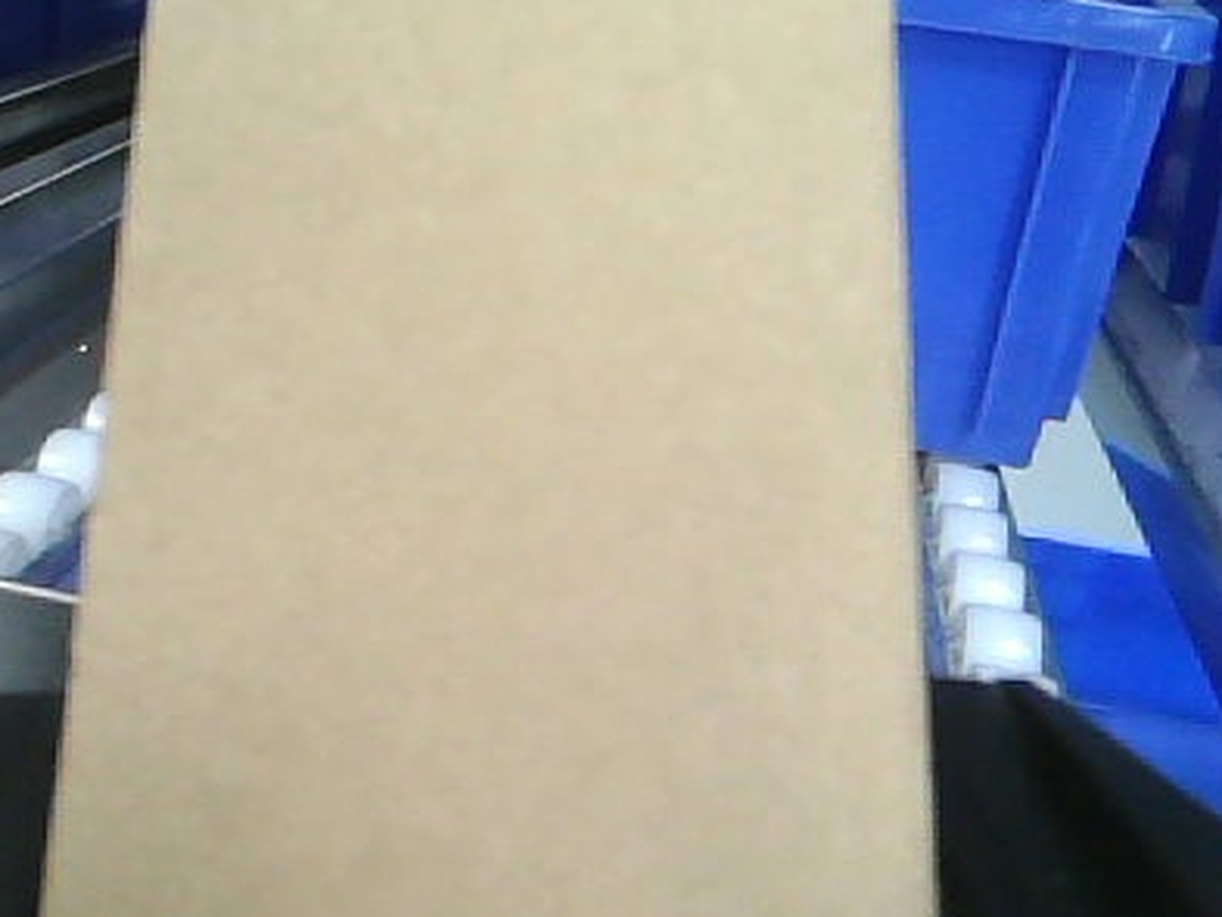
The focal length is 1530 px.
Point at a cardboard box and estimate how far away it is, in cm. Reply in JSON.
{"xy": [502, 452], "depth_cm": 8.8}
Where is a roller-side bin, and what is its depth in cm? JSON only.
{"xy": [1046, 172], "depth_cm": 54.5}
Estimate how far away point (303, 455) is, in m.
0.088
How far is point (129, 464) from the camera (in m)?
0.088
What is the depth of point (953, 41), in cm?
53.5
